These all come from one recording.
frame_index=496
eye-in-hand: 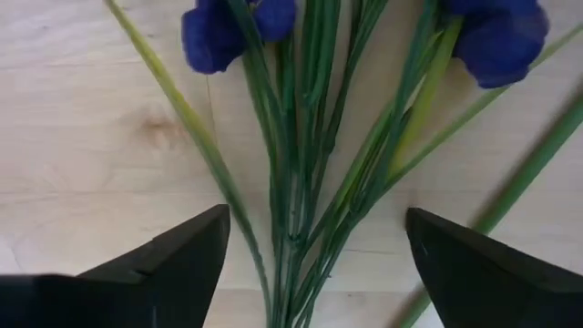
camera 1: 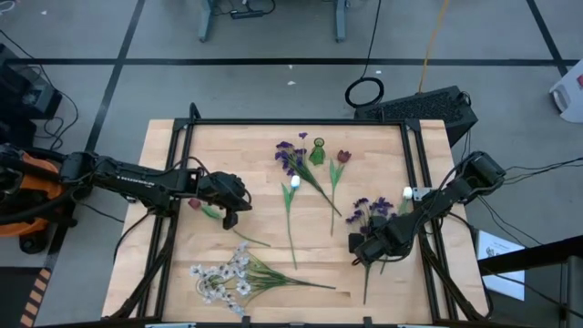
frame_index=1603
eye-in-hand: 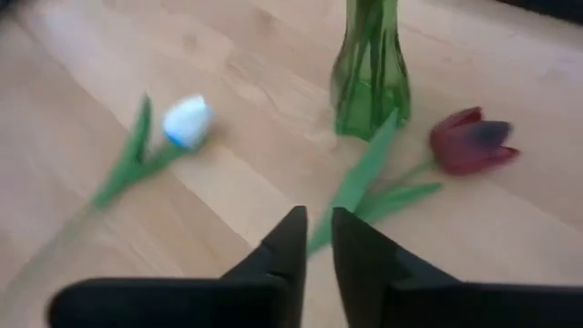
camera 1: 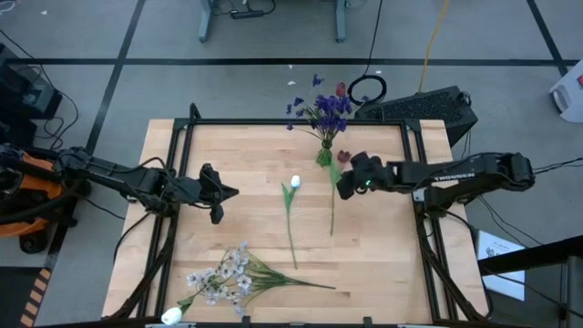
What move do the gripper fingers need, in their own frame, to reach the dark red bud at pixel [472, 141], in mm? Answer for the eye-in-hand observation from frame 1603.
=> right by 104, up by 4, forward by 84
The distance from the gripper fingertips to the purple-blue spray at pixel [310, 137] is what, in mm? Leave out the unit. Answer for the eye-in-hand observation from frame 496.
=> 30
